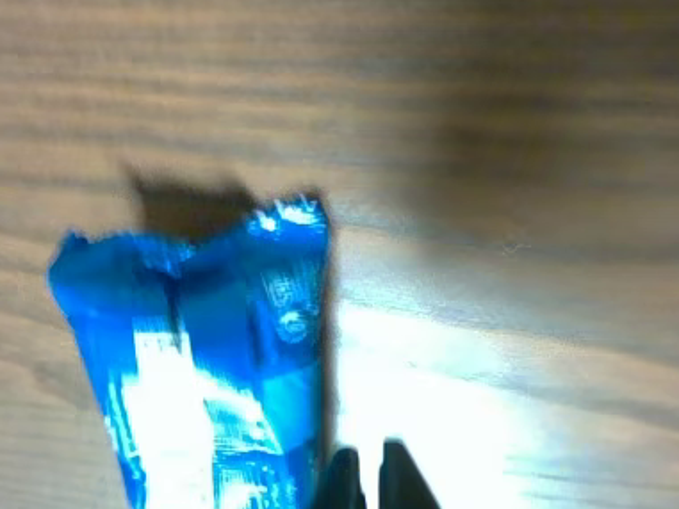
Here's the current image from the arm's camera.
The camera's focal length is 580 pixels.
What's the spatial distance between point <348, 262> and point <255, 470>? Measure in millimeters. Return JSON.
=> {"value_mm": 53}
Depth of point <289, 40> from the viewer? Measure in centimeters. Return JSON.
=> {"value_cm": 13.5}
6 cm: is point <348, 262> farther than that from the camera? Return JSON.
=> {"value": true}
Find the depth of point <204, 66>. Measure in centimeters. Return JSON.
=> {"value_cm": 14.0}
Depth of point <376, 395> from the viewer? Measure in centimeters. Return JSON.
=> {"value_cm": 14.7}
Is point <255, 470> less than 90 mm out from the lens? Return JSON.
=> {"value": false}
